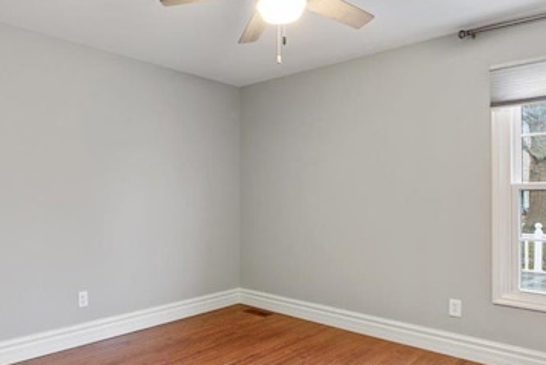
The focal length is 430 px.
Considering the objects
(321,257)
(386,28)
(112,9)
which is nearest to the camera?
(112,9)

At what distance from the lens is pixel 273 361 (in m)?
3.27

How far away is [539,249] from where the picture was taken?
344 cm

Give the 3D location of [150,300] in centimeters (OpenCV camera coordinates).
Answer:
(-118, 112, 397)

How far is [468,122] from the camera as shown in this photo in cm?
356

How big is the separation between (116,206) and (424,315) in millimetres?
2760

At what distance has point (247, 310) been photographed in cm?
463

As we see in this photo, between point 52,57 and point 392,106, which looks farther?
point 392,106

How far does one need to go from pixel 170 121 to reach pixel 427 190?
2.42 m

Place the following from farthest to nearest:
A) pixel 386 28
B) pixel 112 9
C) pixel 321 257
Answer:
1. pixel 321 257
2. pixel 386 28
3. pixel 112 9

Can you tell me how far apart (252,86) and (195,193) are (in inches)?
54.7

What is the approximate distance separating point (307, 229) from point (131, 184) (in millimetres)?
1799

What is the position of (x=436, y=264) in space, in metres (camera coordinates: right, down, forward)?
(1.28, 0.67, 3.68)

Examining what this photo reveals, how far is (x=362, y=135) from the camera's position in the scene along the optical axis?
161 inches

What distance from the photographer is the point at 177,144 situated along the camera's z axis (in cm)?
431

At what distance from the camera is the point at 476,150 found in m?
3.52

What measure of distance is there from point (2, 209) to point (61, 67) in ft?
4.02

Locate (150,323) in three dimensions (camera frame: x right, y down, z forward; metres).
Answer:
(-1.17, 1.32, 3.92)

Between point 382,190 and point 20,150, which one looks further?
point 382,190

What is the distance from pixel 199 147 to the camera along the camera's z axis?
454cm

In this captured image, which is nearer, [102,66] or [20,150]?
[20,150]

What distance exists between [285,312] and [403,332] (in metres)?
1.22

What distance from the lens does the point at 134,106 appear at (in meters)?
3.91
